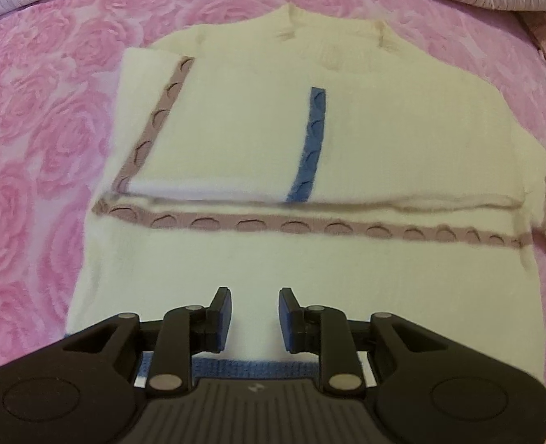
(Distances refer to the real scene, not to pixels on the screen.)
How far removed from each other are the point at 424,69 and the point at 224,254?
1.060ft

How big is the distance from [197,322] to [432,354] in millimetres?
76

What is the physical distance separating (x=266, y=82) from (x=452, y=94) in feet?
0.751

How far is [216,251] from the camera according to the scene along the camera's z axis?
22.5 cm

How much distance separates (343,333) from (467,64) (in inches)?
18.02

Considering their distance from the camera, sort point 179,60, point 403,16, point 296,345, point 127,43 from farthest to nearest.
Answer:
1. point 403,16
2. point 127,43
3. point 179,60
4. point 296,345

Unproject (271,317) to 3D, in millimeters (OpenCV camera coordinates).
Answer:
(0, 68, 211)

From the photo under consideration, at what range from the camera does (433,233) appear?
0.797 ft

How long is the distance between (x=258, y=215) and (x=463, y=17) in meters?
0.542

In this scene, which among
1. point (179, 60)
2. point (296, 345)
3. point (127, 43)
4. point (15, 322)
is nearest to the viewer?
point (296, 345)

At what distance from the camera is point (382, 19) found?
0.353 metres

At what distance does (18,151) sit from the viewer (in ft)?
0.837

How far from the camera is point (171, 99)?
25.6 centimetres

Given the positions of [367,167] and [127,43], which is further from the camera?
[127,43]

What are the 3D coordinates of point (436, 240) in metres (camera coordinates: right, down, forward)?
(0.143, 0.016, 0.241)

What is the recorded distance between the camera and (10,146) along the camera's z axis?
0.256 m

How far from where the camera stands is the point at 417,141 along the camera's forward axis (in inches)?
10.79

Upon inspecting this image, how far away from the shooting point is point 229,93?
27.5 cm

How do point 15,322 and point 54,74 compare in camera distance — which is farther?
point 54,74

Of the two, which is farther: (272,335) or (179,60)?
(179,60)

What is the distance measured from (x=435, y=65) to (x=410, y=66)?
0.142 feet

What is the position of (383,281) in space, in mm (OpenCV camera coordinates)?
(86, 46, 225)

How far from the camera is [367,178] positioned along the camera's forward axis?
0.254 meters
